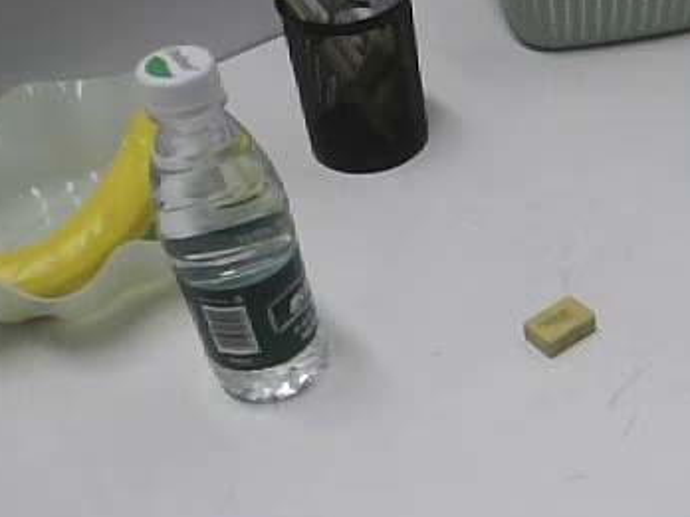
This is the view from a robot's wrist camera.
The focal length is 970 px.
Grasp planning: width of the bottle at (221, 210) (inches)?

2.2

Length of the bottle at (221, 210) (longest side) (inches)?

6.8

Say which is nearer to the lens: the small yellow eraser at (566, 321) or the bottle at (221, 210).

bottle

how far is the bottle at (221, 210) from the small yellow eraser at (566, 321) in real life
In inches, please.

7.1

